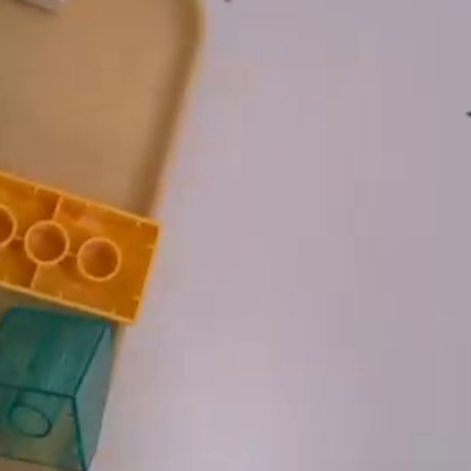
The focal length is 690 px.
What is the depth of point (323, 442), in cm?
23.3
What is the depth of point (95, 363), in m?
0.19
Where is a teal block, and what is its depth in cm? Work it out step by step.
Location: (39, 380)
Edges: (22, 459), (51, 311)
Span in pixels = sqrt((51 - 22)**2 + (459 - 311)**2) = 151 px
Actual span ~ 4.3 cm
Depth = focal length * actual span / span in pixels = 690 * 4.3 / 151 = 19.6 cm
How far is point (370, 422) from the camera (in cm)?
23.9
